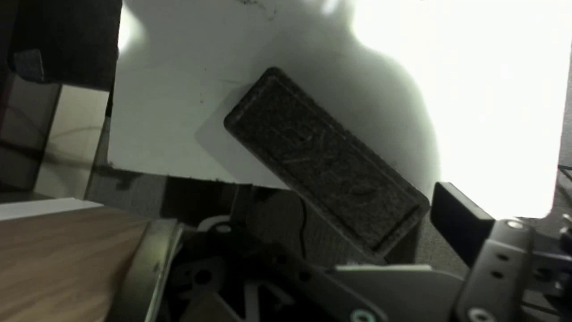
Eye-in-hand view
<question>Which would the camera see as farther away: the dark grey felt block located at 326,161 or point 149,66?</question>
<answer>point 149,66</answer>
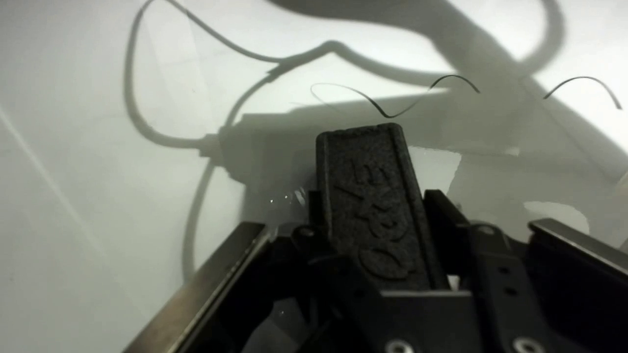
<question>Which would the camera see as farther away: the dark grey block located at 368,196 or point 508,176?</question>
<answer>point 508,176</answer>
